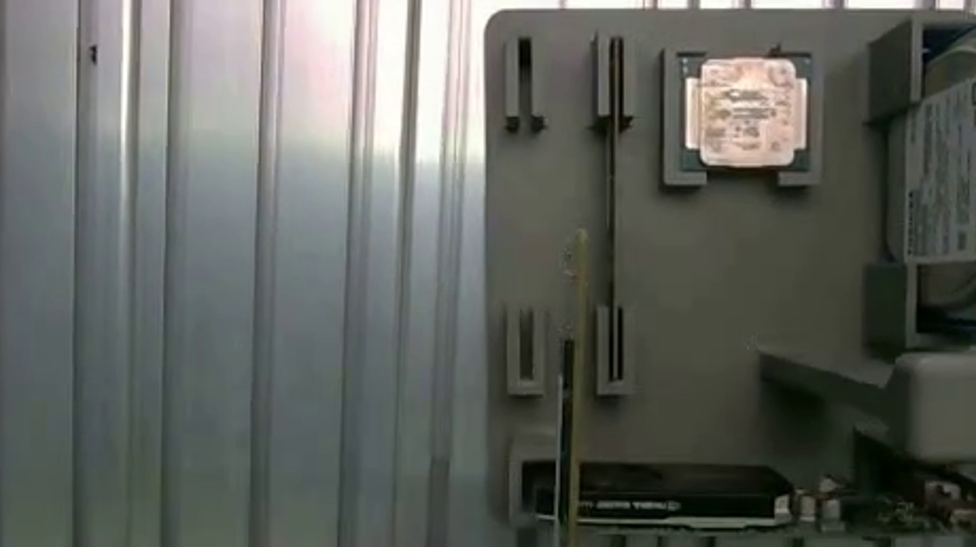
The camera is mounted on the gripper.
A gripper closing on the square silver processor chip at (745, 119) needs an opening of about 0.047 metres.
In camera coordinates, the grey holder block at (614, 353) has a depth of 0.334 metres.
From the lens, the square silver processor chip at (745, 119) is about 0.335 metres away.
